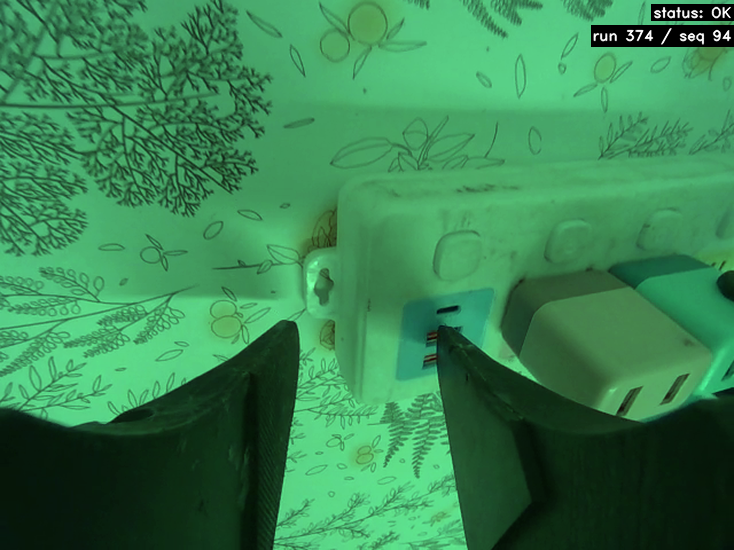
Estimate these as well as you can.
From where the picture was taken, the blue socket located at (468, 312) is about 6.0in away.
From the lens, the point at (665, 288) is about 5.9in away.
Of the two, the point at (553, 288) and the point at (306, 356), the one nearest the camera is the point at (553, 288).
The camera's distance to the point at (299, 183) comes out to 5.6in.
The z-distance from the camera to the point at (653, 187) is 6.0in.
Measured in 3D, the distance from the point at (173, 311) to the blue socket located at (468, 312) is 3.9in.
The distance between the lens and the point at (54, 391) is 5.9in.
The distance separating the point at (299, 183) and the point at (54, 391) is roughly 4.3in.
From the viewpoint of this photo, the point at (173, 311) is 5.9in away.
